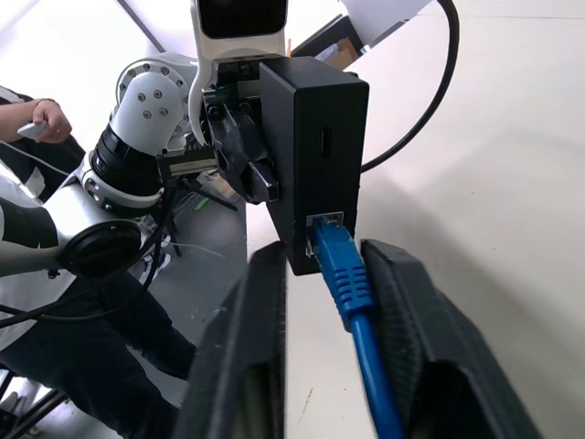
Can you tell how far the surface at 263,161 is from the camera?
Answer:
~11.5 cm
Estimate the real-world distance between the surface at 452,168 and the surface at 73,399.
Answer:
~83.2 cm
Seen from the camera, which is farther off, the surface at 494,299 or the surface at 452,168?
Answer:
the surface at 452,168
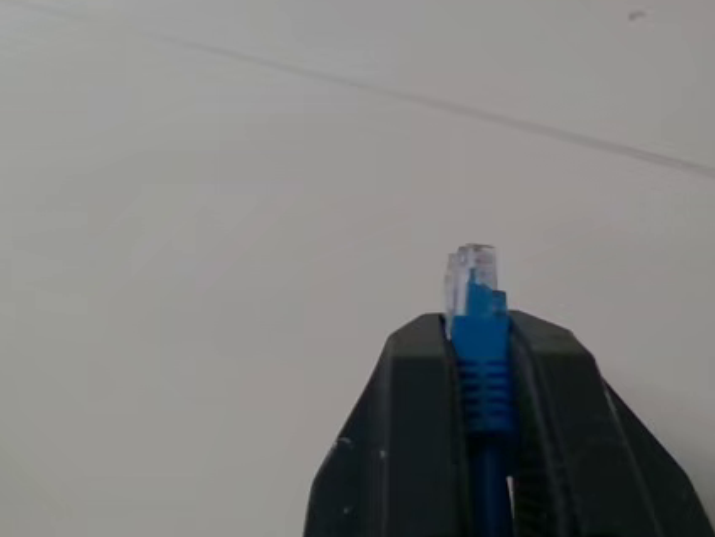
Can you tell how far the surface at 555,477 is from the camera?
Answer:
~6.2 cm
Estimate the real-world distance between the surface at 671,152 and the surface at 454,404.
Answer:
~15.5 cm
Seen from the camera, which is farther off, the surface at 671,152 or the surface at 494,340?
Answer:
the surface at 671,152
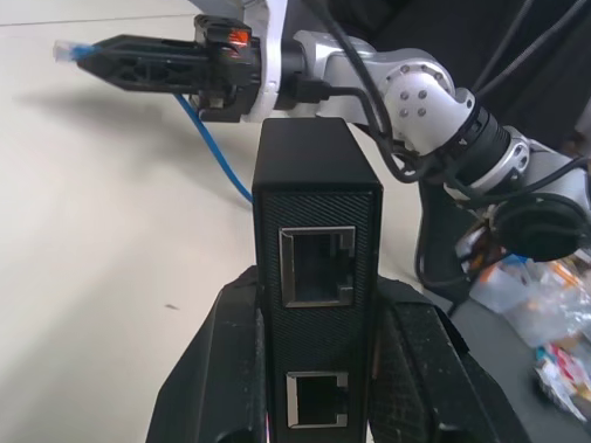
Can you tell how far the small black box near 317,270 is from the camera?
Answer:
~7.8 cm
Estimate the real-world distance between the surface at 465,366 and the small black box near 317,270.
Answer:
~2.7 cm
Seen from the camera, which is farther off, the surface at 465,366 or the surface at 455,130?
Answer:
the surface at 455,130
